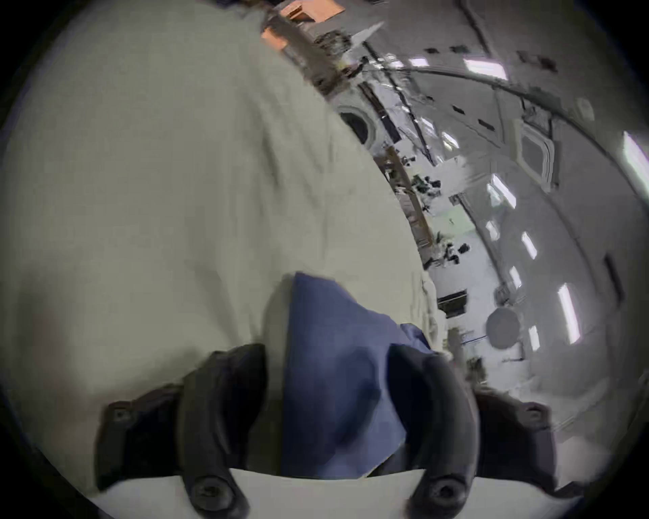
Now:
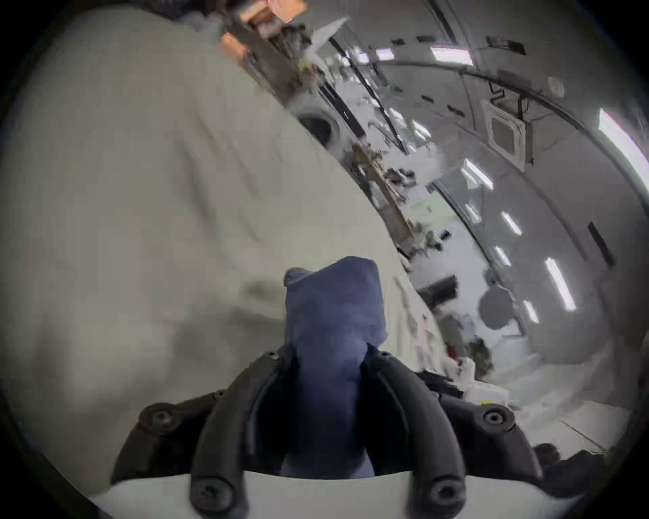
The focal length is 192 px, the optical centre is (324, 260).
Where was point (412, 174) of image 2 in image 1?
[437, 184]
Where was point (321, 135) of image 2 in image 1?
[360, 133]
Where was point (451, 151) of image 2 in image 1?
[478, 165]
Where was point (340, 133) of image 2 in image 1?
[376, 134]
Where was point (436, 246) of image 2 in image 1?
[454, 258]
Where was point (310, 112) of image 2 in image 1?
[349, 110]
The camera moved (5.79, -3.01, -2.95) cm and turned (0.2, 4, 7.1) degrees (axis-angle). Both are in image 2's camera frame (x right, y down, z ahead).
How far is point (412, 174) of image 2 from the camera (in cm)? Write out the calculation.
In image 1: (437, 184)
Lens distortion: too large to triangulate
Depth ≈ 411.2 cm
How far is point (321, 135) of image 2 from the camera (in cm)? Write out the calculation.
In image 1: (360, 133)
Lens distortion: too large to triangulate
Depth ≈ 134.3 cm
